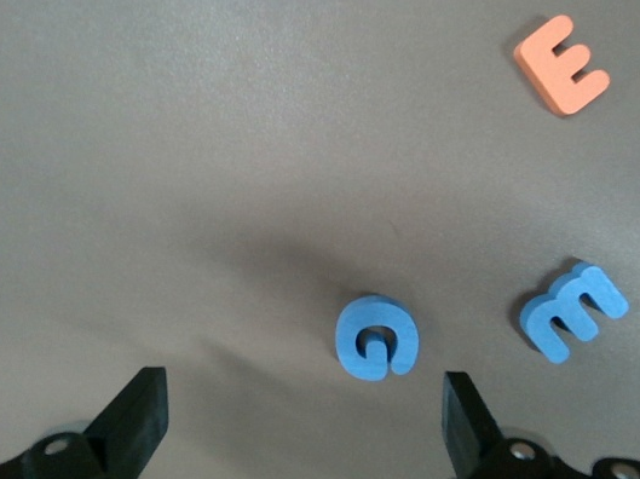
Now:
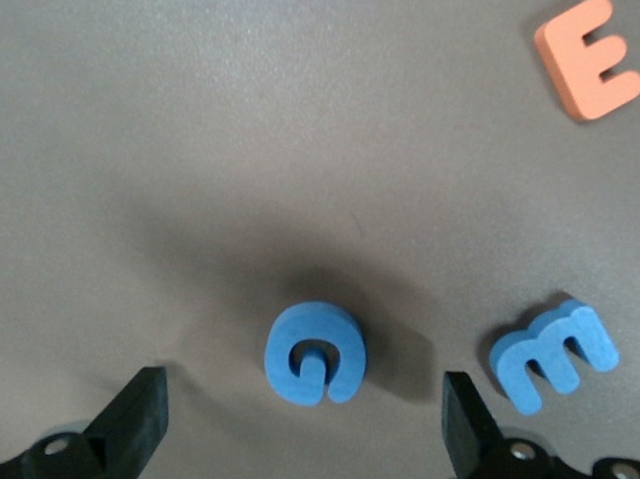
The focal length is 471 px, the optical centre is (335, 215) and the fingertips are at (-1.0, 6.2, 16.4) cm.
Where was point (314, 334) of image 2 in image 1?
[373, 321]
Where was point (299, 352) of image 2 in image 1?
[363, 338]
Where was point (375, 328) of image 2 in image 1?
[421, 307]
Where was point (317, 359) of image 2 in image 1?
[379, 342]
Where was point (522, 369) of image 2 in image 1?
[547, 326]
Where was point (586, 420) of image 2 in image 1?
[610, 361]
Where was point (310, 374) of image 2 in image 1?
[374, 354]
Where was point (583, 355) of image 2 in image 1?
[597, 306]
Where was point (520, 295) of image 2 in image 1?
[537, 265]
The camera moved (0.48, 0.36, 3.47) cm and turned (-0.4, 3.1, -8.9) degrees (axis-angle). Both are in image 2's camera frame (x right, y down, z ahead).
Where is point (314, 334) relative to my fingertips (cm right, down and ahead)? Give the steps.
Same point in image 1: (373, 321)
Lens distortion: small
With the camera's turn undone = (373, 321) rotated by (0.4, -3.1, 8.9) degrees = (331, 320)
Parallax in x = 331 − 314 = 17 px
Pixels from centre = 331 − 335 = -4 px
Depth = (focal length × move right − pixels from centre × move ahead) ÷ parallax = (471 × 0.48 − (-4) × 3.47) ÷ 17 = (226.08 − (-13.88)) ÷ 17 = 239.96 ÷ 17 = 14.1 cm
Right of the camera = (x − centre x) × depth ÷ focal length = (314 − 335) × 14.1 ÷ 471 = -0.6 cm
Down from the camera = (y − centre y) × depth ÷ focal length = (334 − 215) × 14.1 ÷ 471 = 3.6 cm
From the fingertips = (right, down, depth) − fingertips = (-0.6, 3.6, 14.1) − (-1.0, 6.2, 16.4) = (0.4, -2.6, -2.3) cm
Between the fingers? no
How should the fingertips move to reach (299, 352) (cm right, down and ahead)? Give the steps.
Same point in image 1: (363, 338)
Lens distortion: small
With the camera's turn undone = (363, 338) rotated by (0.4, -3.1, 8.9) degrees = (319, 335)
Parallax in x = 319 − 299 = 20 px
Pixels from centre = 319 − 335 = -16 px
Depth = (focal length × move right − pixels from centre × move ahead) ÷ parallax = (471 × 0.48 − (-16) × 3.47) ÷ 20 = (226.08 − (-55.52)) ÷ 20 = 281.6 ÷ 20 = 14.1 cm
Right of the camera = (x − centre x) × depth ÷ focal length = (299 − 335) × 14.1 ÷ 471 = -1.1 cm
Down from the camera = (y − centre y) × depth ÷ focal length = (352 − 215) × 14.1 ÷ 471 = 4.1 cm
From the fingertips = (right, down, depth) − fingertips = (-1.1, 4.1, 14.1) − (-1.0, 6.2, 16.4) = (-0.1, -2.1, -2.3) cm
Between the fingers? no
